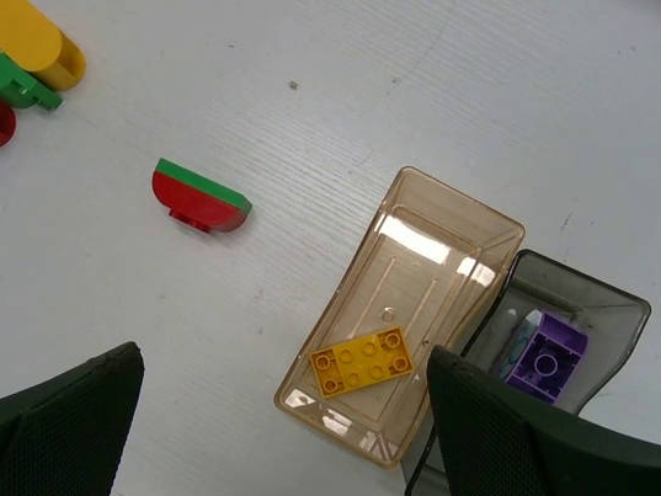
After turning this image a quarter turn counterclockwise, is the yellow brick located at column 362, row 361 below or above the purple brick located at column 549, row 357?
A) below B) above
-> A) below
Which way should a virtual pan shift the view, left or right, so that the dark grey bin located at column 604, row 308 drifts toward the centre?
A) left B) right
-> B) right
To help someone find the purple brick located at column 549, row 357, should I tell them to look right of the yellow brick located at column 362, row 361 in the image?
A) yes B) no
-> A) yes
